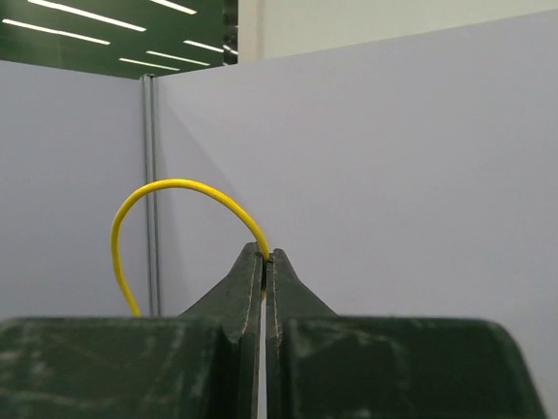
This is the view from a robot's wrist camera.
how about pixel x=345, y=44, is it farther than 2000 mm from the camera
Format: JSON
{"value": false}

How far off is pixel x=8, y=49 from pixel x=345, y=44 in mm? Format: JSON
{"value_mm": 2769}

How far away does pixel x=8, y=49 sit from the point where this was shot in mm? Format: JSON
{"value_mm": 2508}

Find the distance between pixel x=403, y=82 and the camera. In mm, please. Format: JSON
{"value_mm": 574}

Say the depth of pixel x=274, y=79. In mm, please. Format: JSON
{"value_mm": 729}

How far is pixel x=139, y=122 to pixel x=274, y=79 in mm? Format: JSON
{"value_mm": 434}

